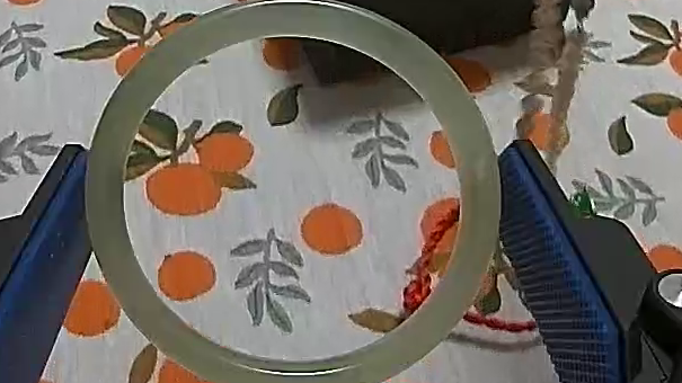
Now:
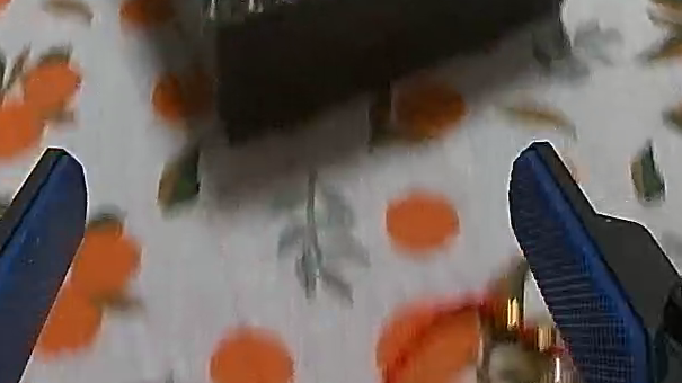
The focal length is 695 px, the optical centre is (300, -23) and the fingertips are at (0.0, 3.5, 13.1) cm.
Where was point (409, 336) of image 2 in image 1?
[444, 219]
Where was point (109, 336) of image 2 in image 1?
[226, 204]
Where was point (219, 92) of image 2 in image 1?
[312, 52]
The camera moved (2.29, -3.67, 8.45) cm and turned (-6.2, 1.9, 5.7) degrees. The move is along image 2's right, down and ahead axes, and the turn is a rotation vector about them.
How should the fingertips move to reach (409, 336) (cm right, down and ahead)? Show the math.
Same point in image 1: (444, 219)
Lens distortion: too large to triangulate
Estimated depth ≈ 16.0 cm
Right of the camera ≈ 2.8 cm
Down from the camera ≈ 9.3 cm
From the fingertips = (right, down, depth) - fingertips = (2.8, 9.3, 16.0) - (0.0, 3.5, 13.1) = (2.8, 5.8, 2.9) cm
Would the fingertips close on that exact spot? no
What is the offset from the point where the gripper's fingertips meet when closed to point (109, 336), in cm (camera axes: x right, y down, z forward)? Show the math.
Same point in image 1: (226, 204)
Lens distortion: too large to triangulate
Estimated depth ≈ 16.1 cm
Right of the camera ≈ -5.0 cm
Down from the camera ≈ 9.5 cm
From the fingertips = (right, down, depth) - fingertips = (-5.0, 9.5, 16.1) - (0.0, 3.5, 13.1) = (-5.0, 6.0, 3.0) cm
Would the fingertips close on that exact spot? no
